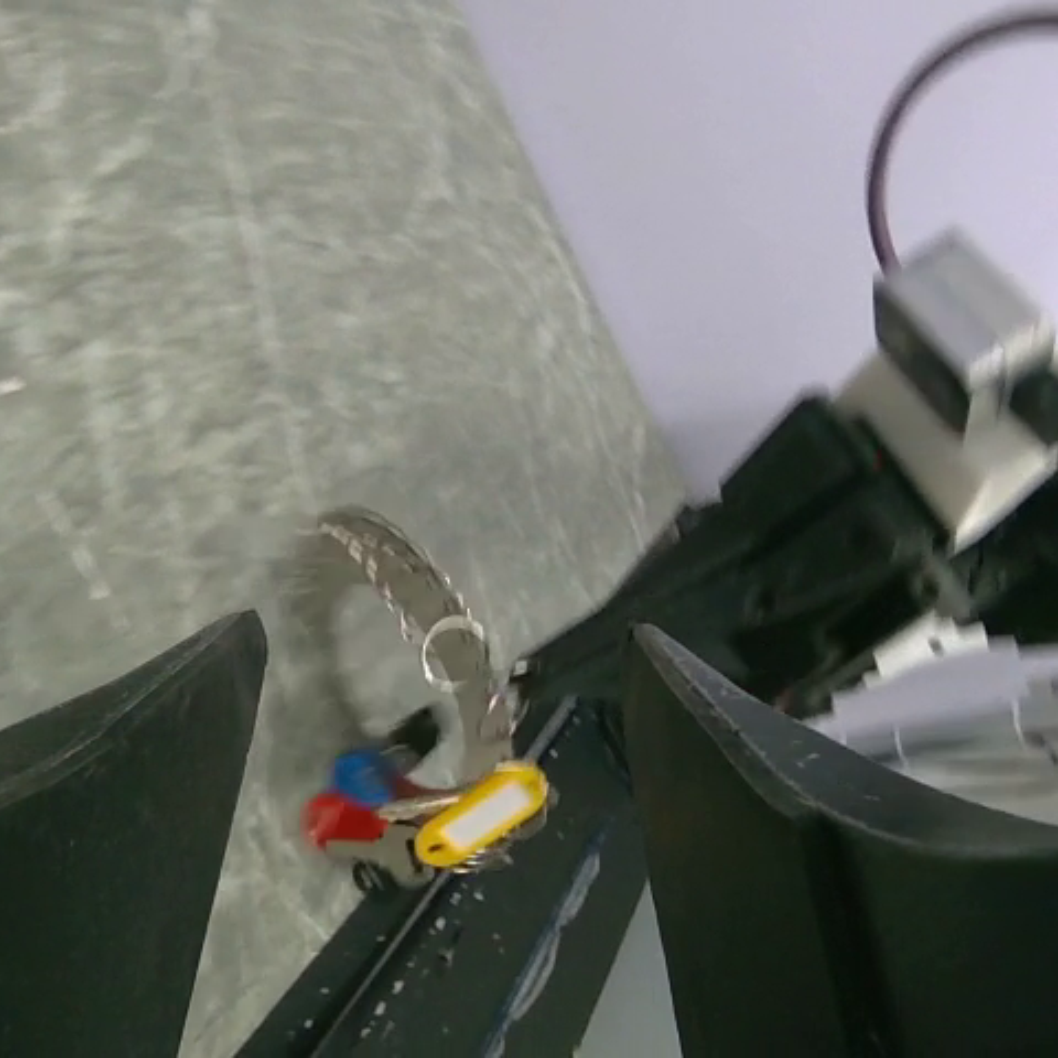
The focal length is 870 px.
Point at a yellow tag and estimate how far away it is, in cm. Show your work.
Position in the image: (508, 799)
Edge pixels: (421, 861), (541, 771)
Apparent size = sqrt((541 - 421)^2 + (861 - 771)^2) = 150 px
Actual size ≈ 4.9 cm
Distance = focal length * actual size / apparent size = 870 * 4.9 / 150 = 28.4 cm
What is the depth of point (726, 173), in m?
0.762
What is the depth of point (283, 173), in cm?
49.7
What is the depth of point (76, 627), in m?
0.314
